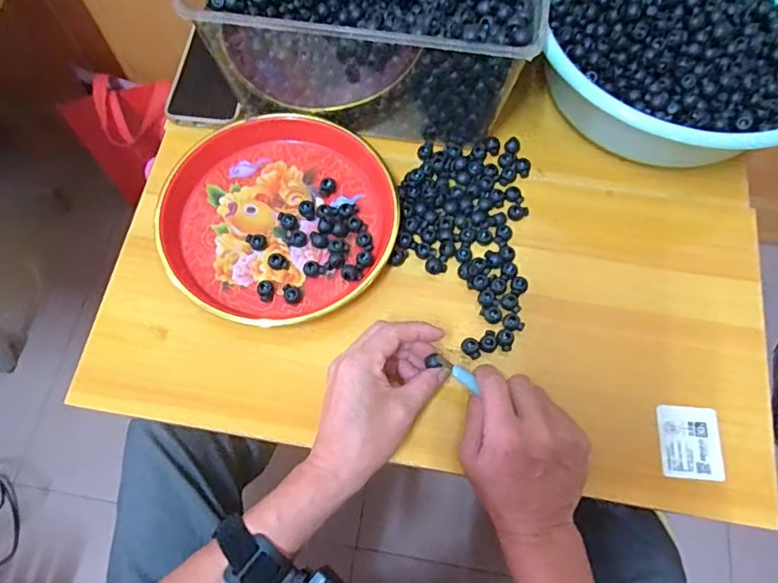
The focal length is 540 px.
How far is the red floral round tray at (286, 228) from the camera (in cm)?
50.7
